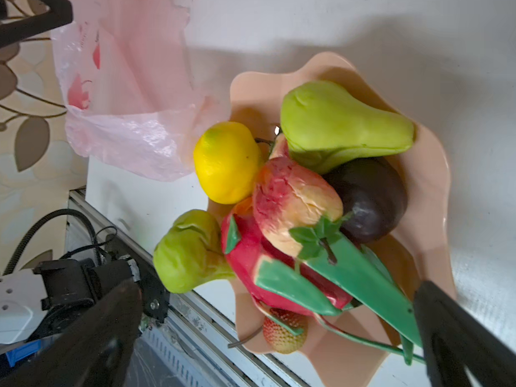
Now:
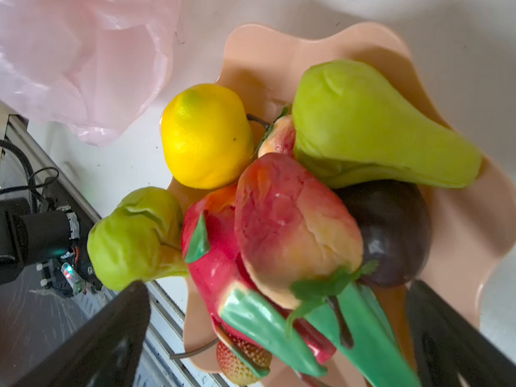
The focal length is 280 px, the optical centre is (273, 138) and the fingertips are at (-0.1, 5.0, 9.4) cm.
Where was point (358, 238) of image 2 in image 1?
[335, 197]
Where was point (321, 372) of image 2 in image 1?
[336, 312]
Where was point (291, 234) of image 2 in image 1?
[286, 201]
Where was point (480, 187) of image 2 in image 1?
[420, 148]
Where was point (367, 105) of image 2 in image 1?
[324, 108]
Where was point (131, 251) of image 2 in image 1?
[186, 257]
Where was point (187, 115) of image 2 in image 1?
[210, 146]
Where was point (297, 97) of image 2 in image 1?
[281, 115]
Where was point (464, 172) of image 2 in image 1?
[403, 139]
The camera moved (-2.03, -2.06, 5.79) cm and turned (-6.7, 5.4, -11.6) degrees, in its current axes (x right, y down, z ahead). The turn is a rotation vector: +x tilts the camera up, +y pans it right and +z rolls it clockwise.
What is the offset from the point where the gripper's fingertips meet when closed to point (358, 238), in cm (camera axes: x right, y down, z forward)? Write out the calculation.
In image 1: (335, 197)
Lens distortion: small
Corrected for the turn = (335, 197) rotated by (6.7, -5.4, 11.6) degrees = (298, 171)
Parallax in y = 171 - 238 = -67 px
Pixels from centre = 171 - 138 = 33 px
Depth = (focal length * move down - pixels from centre * move ahead) / parallax = (280 * (-2.06) - 33 * 5.79) / (-67) = (-576.8 - 191.07) / (-67) = -767.87 / (-67) = 11.5 cm
Right of the camera ≈ 3.5 cm
Down from the camera ≈ 3.9 cm
From the fingertips = (right, down, depth) - fingertips = (3.5, 3.9, 11.5) - (-0.1, 5.0, 9.4) = (3.6, -1.1, 2.1) cm
Would the fingertips close on that exact spot? no
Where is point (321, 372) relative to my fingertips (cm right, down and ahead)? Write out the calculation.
In image 1: (336, 312)
Lens distortion: small
Corrected for the turn = (336, 312) rotated by (6.7, -5.4, 11.6) degrees = (276, 274)
Parallax in y = 274 - 372 = -98 px
Pixels from centre = 274 - 138 = 136 px
Depth = (focal length * move down - pixels from centre * move ahead) / parallax = (280 * (-2.06) - 136 * 5.79) / (-98) = (-576.8 - 787.44) / (-98) = -1364.24 / (-98) = 13.9 cm
Right of the camera ≈ 2.4 cm
Down from the camera ≈ 10.9 cm
From the fingertips = (right, down, depth) - fingertips = (2.4, 10.9, 13.9) - (-0.1, 5.0, 9.4) = (2.5, 5.9, 4.5) cm
Would the fingertips close on that exact spot? no
